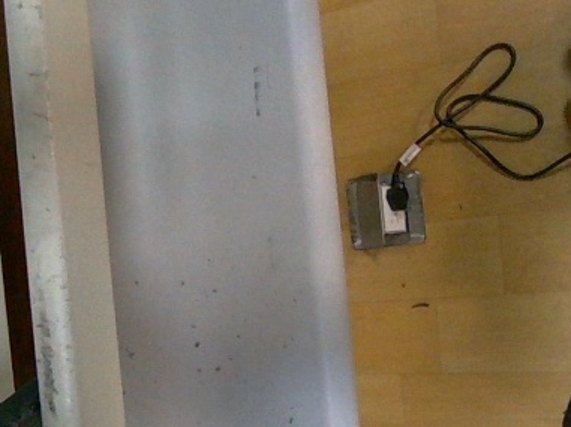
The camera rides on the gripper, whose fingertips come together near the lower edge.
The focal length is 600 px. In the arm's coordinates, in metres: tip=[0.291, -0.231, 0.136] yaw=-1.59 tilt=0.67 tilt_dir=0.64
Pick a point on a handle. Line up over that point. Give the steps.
Handle: pixel (63, 294)
Going straight down, the gripper lands at: (511, 298)
Gap right in the picture ≈ -0.029 m
Gap up in the picture ≈ 0.019 m
Picture right, in the arm's axes = (cos(yaw), sin(yaw)) = (cos(-1.59), sin(-1.59)) = (-0.019, -1.000)
Picture up, in the arm's axes = (-sin(yaw), cos(yaw)) = (1.000, -0.019)
Move = gap right · picture right + gap up · picture up = -0.029 · (-0.019, -1.000) + 0.019 · (1.000, -0.019) = (0.020, 0.029) m
New position = tip + move = (0.291, -0.231) + (0.020, 0.029) = (0.311, -0.202) m
Distance to move = √(0.020² + 0.029²) = 0.035 m
Lined up to begin with (within 0.02 m)? 0.035 ≥ 0.02, so no
